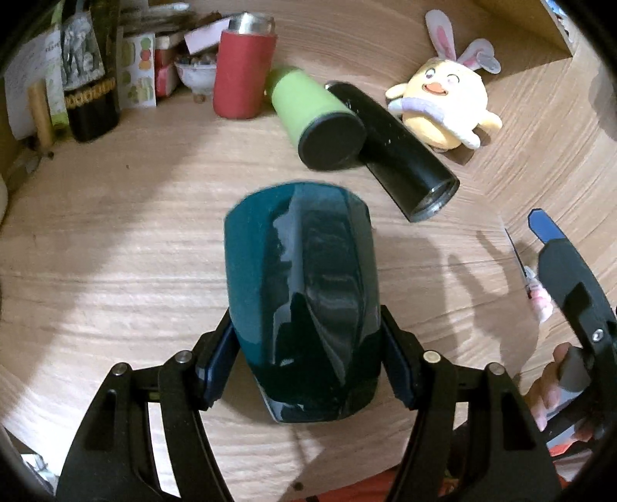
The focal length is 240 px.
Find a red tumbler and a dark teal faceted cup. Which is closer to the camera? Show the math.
Red tumbler: pixel (245, 75), depth ≈ 19.1 cm
Dark teal faceted cup: pixel (303, 290), depth ≈ 7.6 cm
Compare the depths: 7.6 < 19.1
Answer: dark teal faceted cup
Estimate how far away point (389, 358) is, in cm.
8.4
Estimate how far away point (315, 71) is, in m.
0.331
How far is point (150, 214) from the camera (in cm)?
14.3
